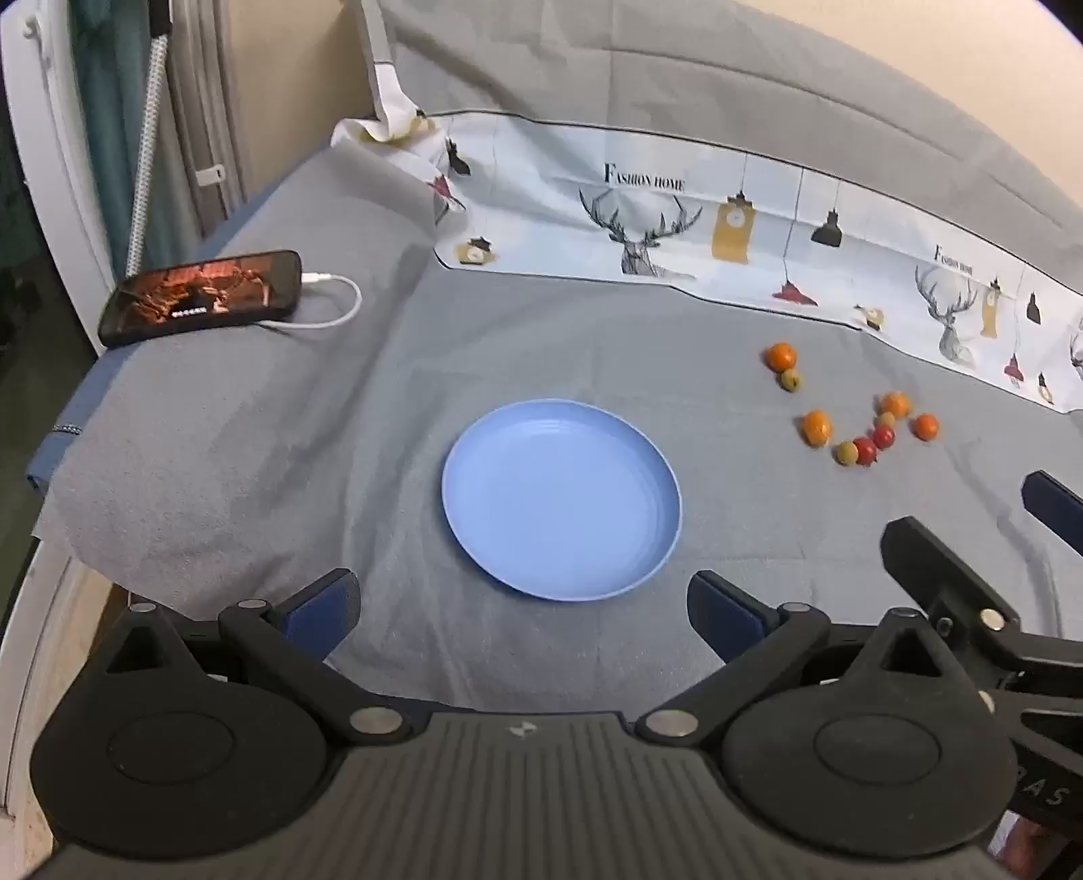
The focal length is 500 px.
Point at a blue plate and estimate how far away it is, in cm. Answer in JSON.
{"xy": [562, 499], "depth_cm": 41.1}
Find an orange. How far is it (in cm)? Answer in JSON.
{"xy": [780, 355], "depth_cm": 54.6}
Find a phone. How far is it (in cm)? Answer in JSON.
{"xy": [250, 288], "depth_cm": 30.2}
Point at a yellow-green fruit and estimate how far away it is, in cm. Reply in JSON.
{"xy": [847, 450], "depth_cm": 47.1}
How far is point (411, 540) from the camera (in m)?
0.371
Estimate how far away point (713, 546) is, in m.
0.403
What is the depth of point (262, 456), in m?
0.279
